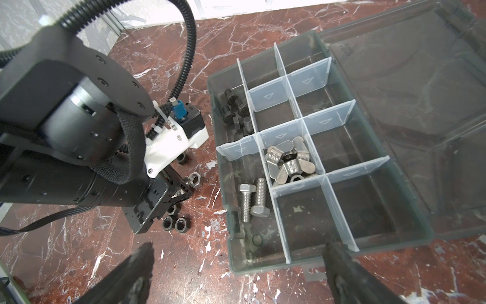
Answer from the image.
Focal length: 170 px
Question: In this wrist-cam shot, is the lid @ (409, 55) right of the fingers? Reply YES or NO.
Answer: YES.

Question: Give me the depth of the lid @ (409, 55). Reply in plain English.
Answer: Relative to the camera, the lid @ (409, 55) sits at a depth of 10.3 inches.

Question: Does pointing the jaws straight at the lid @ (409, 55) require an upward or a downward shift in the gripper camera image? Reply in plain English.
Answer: For pointing at the lid @ (409, 55), the required shift in the wrist image is up.

